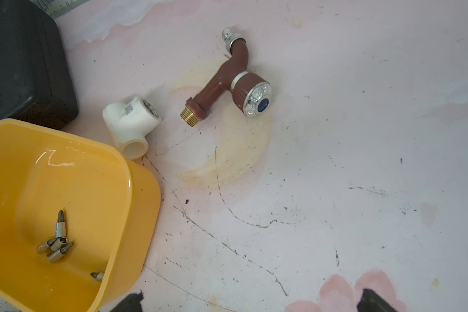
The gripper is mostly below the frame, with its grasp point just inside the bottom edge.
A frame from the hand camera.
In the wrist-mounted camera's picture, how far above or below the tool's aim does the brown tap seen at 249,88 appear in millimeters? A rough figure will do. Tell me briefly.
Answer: Around 56 millimetres up, I think.
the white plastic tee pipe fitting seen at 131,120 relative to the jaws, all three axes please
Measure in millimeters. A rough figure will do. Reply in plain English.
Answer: Roughly 135 millimetres to the left, 20 millimetres up and 195 millimetres forward.
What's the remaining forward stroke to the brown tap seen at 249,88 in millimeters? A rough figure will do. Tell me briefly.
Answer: Still 174 millimetres.
